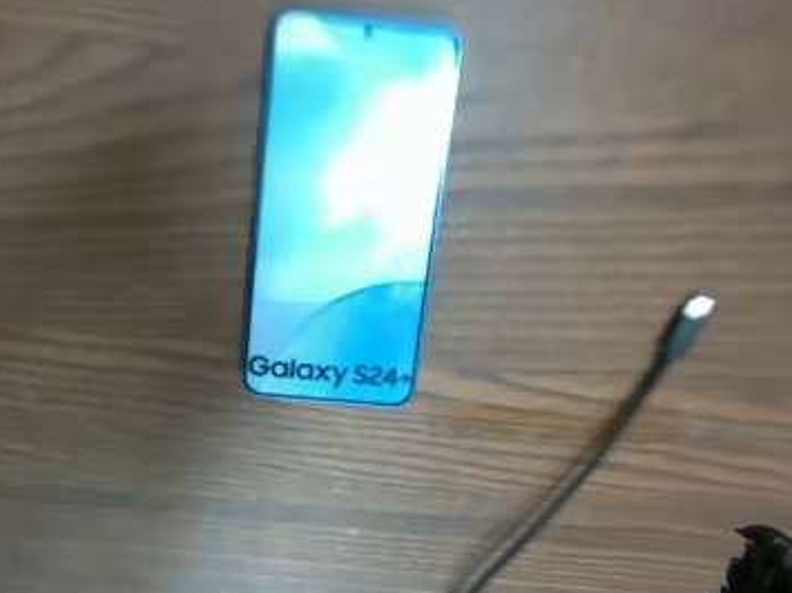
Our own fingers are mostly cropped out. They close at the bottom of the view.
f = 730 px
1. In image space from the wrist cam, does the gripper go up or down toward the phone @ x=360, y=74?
Up.
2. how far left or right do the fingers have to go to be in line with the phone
12 mm right.
